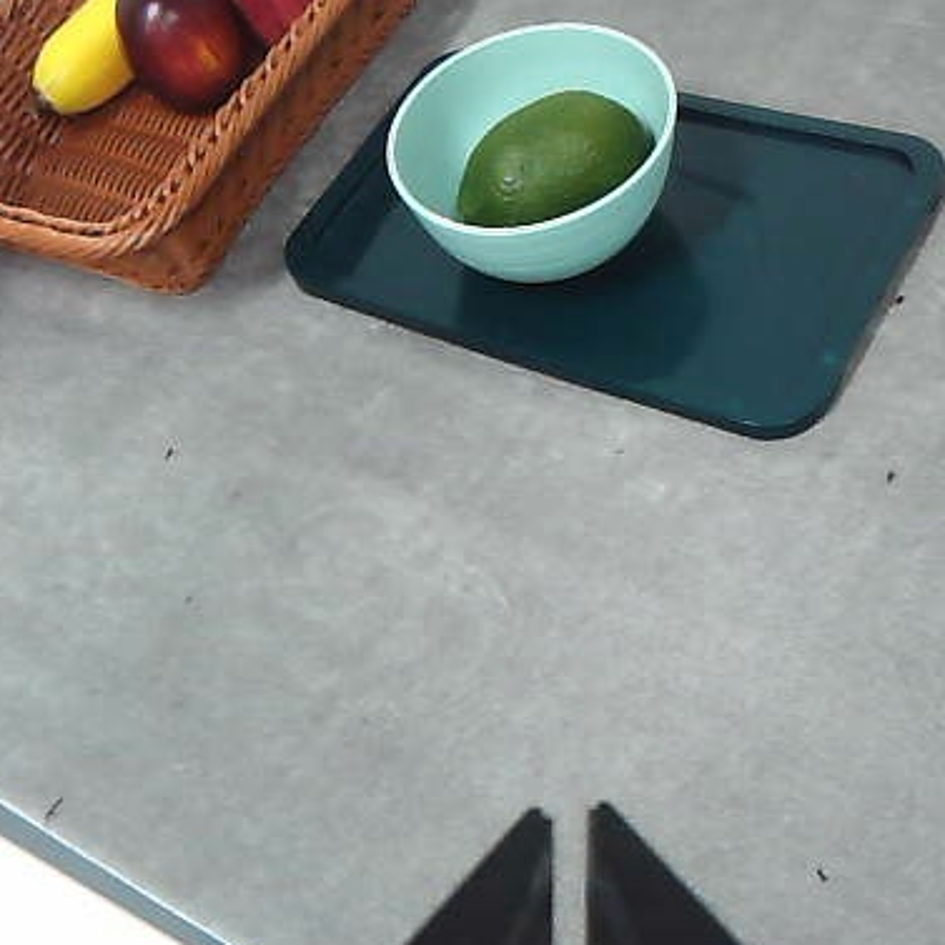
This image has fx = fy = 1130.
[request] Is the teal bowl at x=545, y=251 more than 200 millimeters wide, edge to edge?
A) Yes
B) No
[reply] B)
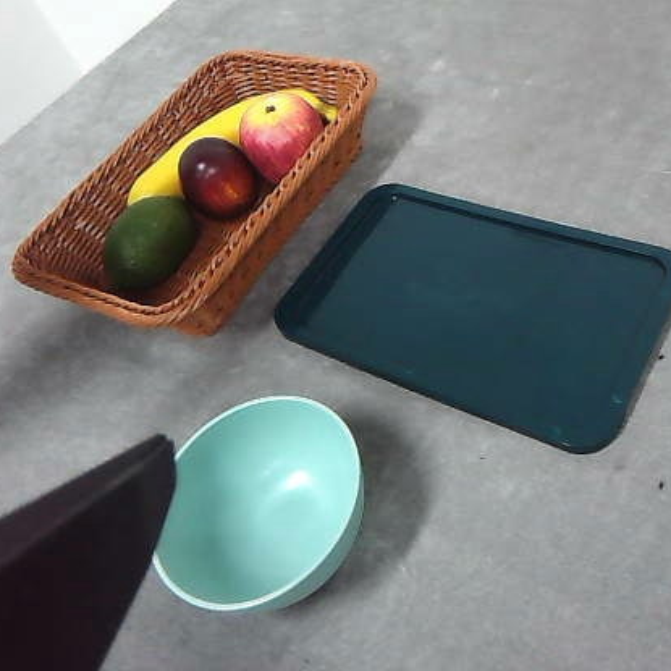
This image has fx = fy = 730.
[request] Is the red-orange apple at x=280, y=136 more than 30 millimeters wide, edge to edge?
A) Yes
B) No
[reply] A)
